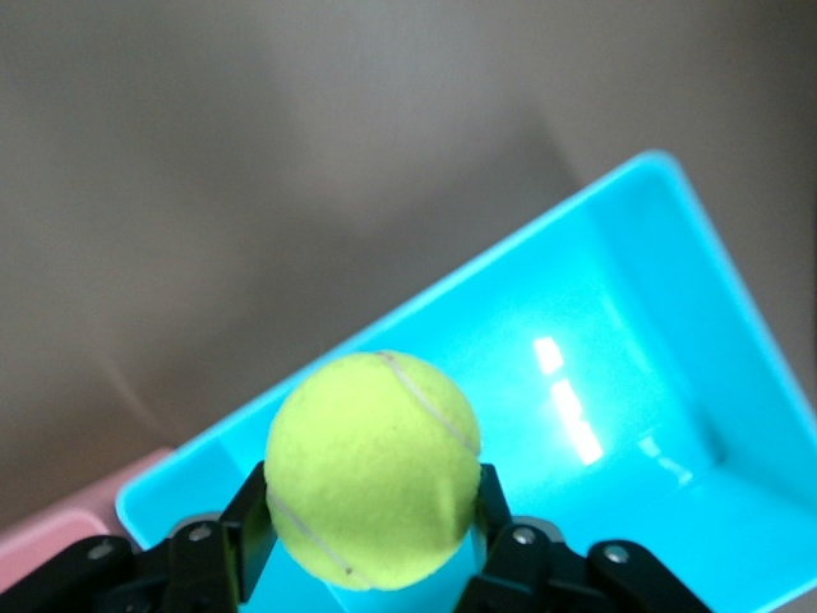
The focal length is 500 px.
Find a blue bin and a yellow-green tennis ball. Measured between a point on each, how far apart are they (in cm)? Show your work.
Blue bin: at (605, 341), depth ≈ 34.0 cm
Yellow-green tennis ball: at (373, 465), depth ≈ 12.4 cm
Difference across the image ≈ 14.4 cm
Depth difference = 34.0 - 12.4 = 21.6 cm
Straight-line distance = sqrt(difference across the image^2 + depth difference^2) = sqrt(14.4^2 + 21.6^2) = 26.0 cm
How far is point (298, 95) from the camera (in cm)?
31.6
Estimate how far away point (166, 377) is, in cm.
33.8
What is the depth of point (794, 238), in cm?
33.4
